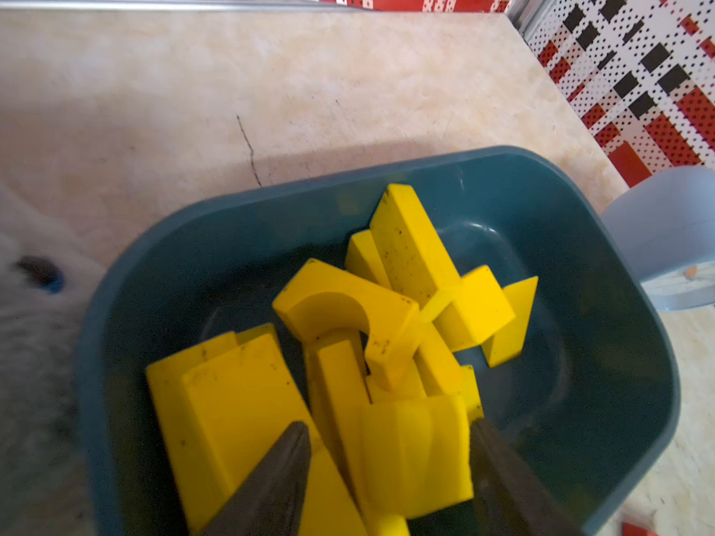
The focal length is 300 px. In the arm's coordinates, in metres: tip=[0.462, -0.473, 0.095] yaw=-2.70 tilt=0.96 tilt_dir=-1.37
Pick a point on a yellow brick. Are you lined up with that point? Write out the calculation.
Yellow brick: at (325, 300)
Spot straight below the gripper: (376, 434)
Gap right in the image ≈ -0.020 m
Gap up in the image ≈ 0.051 m
Image right, in the arm's axes = (cos(yaw), sin(yaw)) = (cos(-2.70), sin(-2.70)) = (-0.904, -0.427)
Image up, in the arm's axes = (-sin(yaw), cos(yaw)) = (0.427, -0.904)
Move = gap right × image right + gap up × image up = -0.020 × (-0.904, -0.427) + 0.051 × (0.427, -0.904) = (0.040, -0.038) m
Target = tip + move = (0.462, -0.473) + (0.040, -0.038) = (0.502, -0.511) m
Distance to move = √(0.040² + (-0.038)²) = 0.055 m
Lined up (within 0.02 m)? 0.055 ≥ 0.02, so no
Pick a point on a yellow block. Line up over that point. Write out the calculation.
Yellow block: at (504, 347)
Spot straight below the gripper: (376, 434)
Gap right in the image ≈ 0.098 m
Gap up in the image ≈ 0.044 m
Image right, in the arm's axes = (cos(yaw), sin(yaw)) = (cos(-2.70), sin(-2.70)) = (-0.904, -0.427)
Image up, in the arm's axes = (-sin(yaw), cos(yaw)) = (0.427, -0.904)
Move = gap right × image right + gap up × image up = 0.098 × (-0.904, -0.427) + 0.044 × (0.427, -0.904) = (-0.070, -0.082) m
Target = tip + move = (0.462, -0.473) + (-0.070, -0.082) = (0.392, -0.555) m
Distance to move = √((-0.070)² + (-0.082)²) = 0.108 m
Already lined up (within 0.02 m)? 0.108 ≥ 0.02, so no
